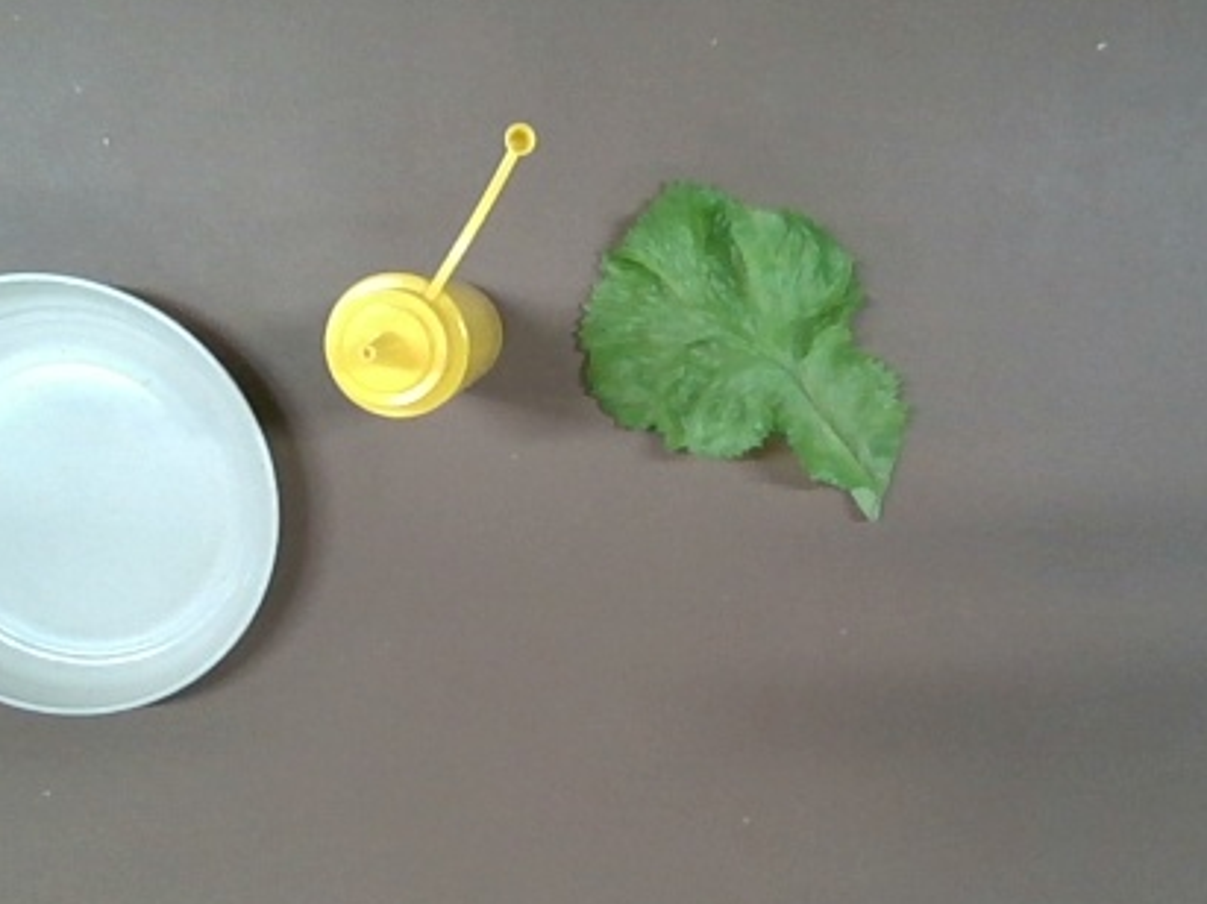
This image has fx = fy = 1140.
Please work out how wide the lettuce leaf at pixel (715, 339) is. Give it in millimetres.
142 mm wide.
